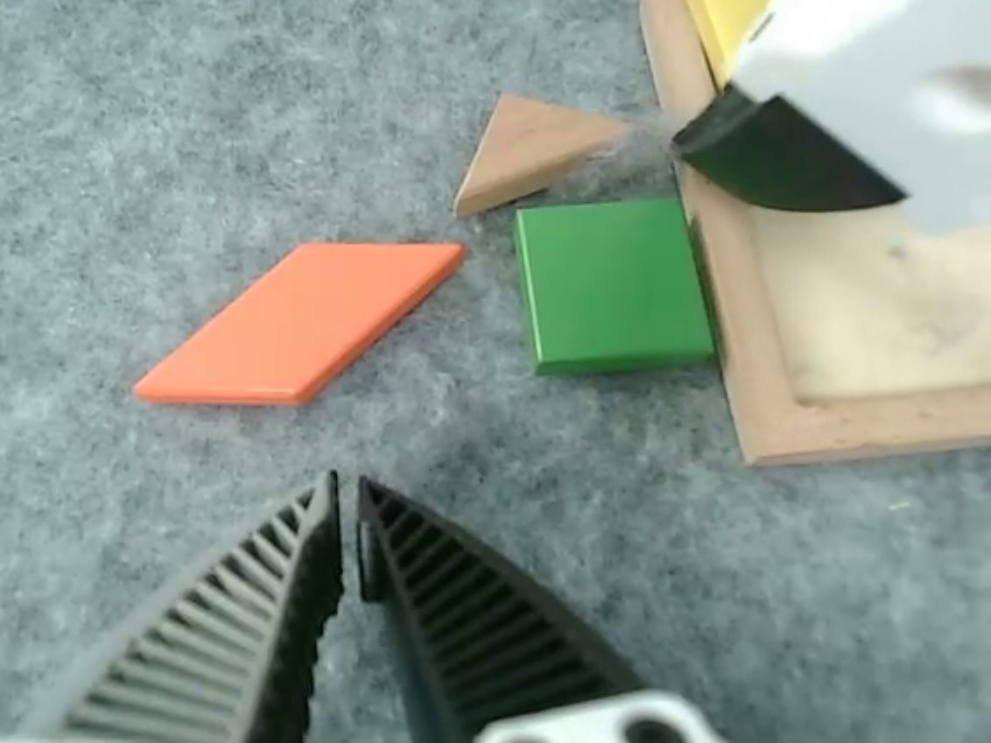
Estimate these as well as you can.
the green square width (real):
0.033 meters.
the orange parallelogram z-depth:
0.157 meters.
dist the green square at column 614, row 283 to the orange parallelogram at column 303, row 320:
0.061 meters.
